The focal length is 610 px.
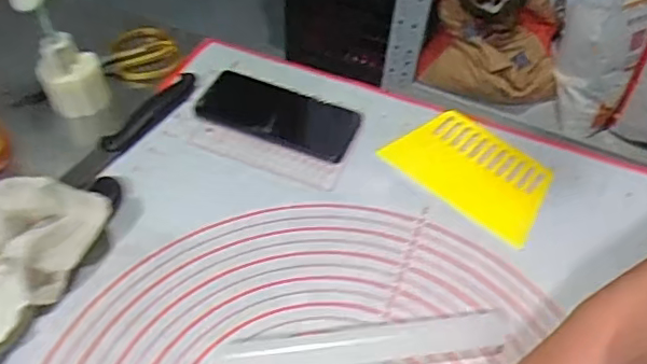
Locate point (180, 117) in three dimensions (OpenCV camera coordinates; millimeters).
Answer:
(-145, -65, 618)

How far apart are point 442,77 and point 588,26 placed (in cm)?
37.7

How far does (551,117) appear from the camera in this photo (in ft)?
5.133

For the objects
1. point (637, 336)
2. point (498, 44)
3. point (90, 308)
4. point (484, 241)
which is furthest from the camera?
point (498, 44)

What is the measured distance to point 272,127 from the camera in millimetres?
615

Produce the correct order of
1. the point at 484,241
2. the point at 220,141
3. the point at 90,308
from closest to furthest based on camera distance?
1. the point at 90,308
2. the point at 484,241
3. the point at 220,141

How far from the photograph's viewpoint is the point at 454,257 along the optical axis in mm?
536

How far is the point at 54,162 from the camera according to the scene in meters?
0.627

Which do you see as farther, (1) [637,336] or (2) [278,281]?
(2) [278,281]

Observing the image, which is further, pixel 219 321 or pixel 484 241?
pixel 484 241

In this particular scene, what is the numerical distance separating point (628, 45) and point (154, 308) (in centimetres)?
129.7

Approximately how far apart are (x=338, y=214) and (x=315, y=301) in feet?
0.298

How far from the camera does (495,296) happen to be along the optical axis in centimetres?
50.9

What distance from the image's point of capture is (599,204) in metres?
0.587

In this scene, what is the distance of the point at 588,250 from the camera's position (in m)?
0.552

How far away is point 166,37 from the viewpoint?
0.695 m

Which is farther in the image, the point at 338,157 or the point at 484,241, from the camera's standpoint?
the point at 338,157

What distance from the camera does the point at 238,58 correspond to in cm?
68.4

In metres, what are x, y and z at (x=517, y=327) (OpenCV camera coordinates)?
(0.156, 0.118, 0.489)

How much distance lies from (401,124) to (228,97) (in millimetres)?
184

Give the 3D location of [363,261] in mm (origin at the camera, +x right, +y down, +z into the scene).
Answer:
(35, 69, 531)

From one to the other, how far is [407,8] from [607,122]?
57.3 centimetres

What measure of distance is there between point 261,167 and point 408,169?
142 millimetres
